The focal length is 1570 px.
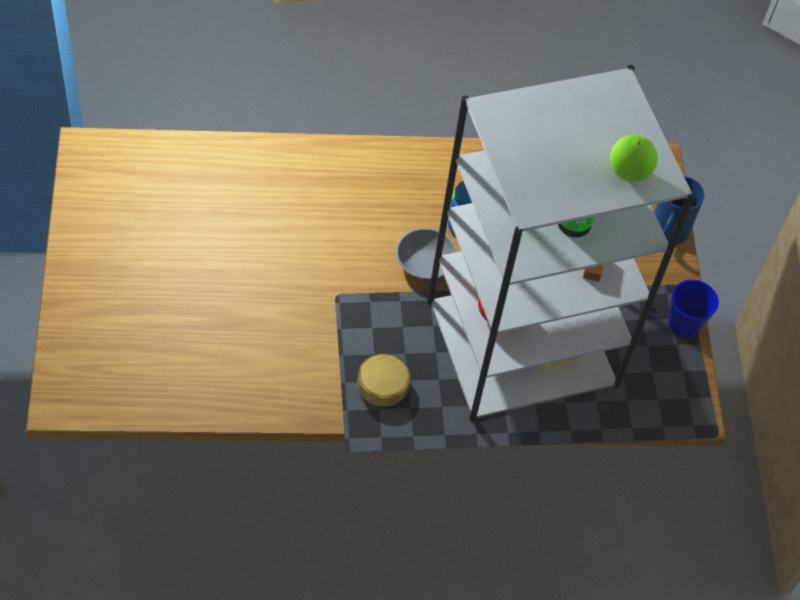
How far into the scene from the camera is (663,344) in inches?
105.26

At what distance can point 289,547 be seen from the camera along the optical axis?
312.5 cm

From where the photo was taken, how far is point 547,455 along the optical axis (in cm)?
328.0

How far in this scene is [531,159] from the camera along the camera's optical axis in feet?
7.15

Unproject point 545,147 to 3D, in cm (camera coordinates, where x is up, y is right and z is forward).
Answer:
(21.3, 20.4, 219.2)

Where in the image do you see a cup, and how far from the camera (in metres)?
[691, 307], 2.701 metres

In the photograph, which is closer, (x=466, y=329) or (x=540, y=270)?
(x=540, y=270)

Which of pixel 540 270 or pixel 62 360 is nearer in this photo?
pixel 540 270

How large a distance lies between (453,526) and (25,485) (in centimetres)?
86.7

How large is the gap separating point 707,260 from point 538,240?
55.26 inches

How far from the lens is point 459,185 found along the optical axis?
8.837 feet

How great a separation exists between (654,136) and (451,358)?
59.0 centimetres

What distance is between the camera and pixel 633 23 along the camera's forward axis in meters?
3.96

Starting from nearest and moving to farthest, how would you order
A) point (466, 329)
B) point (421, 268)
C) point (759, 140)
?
point (466, 329)
point (421, 268)
point (759, 140)

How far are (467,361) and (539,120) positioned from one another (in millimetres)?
543

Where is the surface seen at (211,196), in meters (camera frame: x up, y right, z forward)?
(0.183, -0.333, 2.769)

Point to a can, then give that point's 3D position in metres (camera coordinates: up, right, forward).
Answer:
(383, 380), at (-0.131, -0.027, 2.554)

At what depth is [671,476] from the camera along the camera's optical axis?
327.6 cm

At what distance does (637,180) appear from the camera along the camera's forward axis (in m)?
2.15
